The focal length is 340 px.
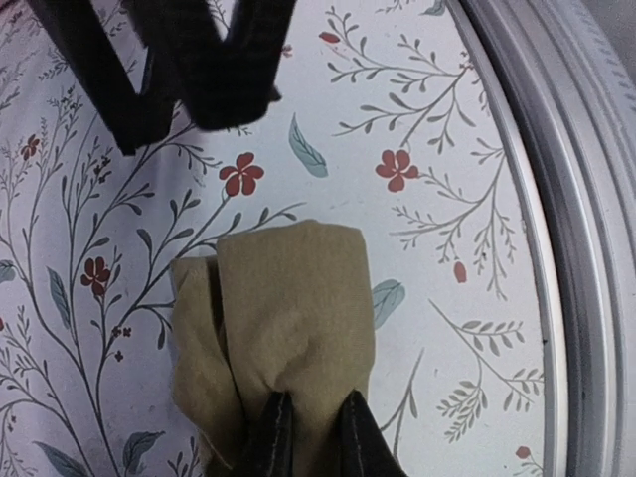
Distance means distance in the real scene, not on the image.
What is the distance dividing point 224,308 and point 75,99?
0.14m

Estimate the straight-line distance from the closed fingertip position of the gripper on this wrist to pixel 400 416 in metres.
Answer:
0.04

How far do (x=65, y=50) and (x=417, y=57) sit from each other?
0.506ft

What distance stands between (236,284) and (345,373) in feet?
0.13

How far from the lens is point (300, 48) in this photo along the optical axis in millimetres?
150

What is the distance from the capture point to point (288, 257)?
0.09 metres

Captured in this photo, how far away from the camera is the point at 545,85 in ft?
0.51

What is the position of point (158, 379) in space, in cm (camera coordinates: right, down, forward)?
(-5.9, 5.4, 11.0)

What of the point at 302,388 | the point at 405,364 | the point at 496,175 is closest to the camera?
the point at 302,388

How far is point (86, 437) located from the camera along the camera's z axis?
100mm

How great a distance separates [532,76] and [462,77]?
5.2 cm

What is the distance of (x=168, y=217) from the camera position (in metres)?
0.12

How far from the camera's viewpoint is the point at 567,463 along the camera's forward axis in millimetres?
104

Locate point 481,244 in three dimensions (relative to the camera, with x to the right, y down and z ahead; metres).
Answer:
(0.069, 0.005, 0.129)

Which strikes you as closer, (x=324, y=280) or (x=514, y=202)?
(x=324, y=280)

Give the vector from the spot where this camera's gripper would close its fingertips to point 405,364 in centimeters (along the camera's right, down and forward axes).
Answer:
(3.3, -0.4, 2.2)

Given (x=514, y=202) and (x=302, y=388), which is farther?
(x=514, y=202)

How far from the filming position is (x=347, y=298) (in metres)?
0.09

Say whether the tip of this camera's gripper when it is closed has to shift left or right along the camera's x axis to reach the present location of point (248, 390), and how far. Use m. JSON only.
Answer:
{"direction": "left", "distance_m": 0.019}

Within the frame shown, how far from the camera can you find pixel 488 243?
0.13 m

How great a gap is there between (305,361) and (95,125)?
144 mm

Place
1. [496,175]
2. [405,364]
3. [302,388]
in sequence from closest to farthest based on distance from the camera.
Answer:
[302,388]
[405,364]
[496,175]

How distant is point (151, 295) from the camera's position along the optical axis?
0.12 metres

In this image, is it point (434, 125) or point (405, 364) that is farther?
point (434, 125)

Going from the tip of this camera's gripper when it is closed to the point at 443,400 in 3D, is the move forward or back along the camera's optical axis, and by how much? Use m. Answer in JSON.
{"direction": "forward", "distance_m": 0.019}

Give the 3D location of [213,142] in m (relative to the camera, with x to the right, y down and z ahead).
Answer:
(-0.043, -0.038, 0.134)

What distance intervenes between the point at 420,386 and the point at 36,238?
17.7 centimetres
